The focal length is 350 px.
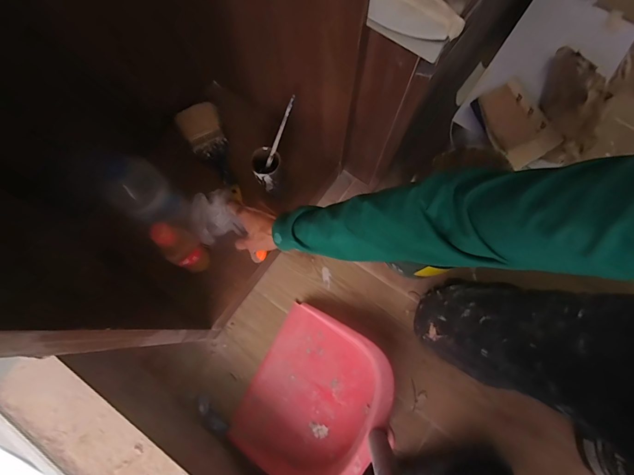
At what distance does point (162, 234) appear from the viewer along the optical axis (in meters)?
0.470

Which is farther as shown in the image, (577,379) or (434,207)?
(577,379)

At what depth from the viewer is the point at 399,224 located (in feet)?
1.214

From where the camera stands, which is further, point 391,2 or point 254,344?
point 254,344

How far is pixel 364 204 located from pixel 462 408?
487 millimetres

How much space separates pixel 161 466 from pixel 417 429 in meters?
0.433

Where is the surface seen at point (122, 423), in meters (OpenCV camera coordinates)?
(-0.278, 0.266, 0.496)

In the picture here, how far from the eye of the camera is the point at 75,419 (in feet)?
1.630

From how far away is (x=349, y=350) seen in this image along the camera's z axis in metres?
0.670

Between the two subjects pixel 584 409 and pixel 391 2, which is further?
pixel 584 409

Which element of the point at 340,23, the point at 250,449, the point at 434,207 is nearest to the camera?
the point at 434,207

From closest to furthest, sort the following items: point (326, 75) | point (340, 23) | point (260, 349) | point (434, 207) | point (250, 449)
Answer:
point (434, 207)
point (340, 23)
point (326, 75)
point (250, 449)
point (260, 349)

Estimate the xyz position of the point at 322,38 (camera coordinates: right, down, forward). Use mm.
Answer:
(7, -255, 444)

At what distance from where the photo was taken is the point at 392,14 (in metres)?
0.358

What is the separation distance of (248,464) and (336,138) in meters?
0.594

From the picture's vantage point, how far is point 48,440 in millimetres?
487

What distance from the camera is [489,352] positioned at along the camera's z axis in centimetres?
51.2

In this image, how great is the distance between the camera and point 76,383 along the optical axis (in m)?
0.507

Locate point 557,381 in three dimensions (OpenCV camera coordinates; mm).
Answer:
(300, 180, 433)

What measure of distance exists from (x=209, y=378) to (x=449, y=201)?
21.89 inches

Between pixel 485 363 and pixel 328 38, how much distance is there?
0.511 m

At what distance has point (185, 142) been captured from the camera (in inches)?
26.33

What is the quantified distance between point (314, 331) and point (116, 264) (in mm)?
365
